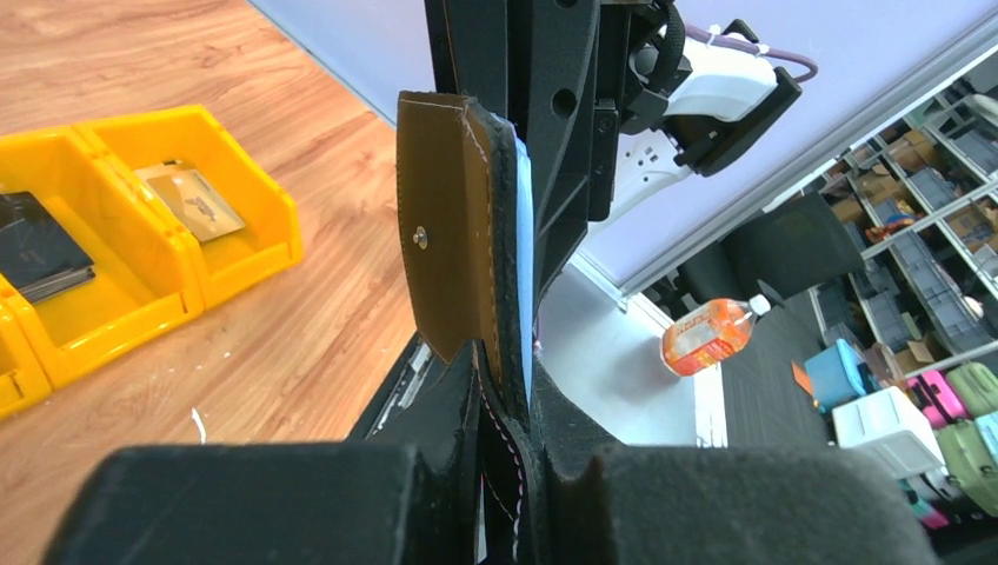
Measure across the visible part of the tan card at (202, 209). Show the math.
Physical span ≈ 10.0 cm
Edges: (159, 164), (226, 235)
Apparent span = √((226 − 159)² + (235 − 164)²) = 98 px
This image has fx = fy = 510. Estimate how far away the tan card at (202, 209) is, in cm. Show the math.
Depth = focal length × physical span / apparent span = 510 × 10.0 / 98 = 52.0 cm
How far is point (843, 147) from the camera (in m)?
0.74
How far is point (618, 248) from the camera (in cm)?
95.2
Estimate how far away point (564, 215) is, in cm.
20.4
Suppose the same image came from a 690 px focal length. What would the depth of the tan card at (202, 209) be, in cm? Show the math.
Depth = focal length × physical span / apparent span = 690 × 10.0 / 98 = 70.4 cm
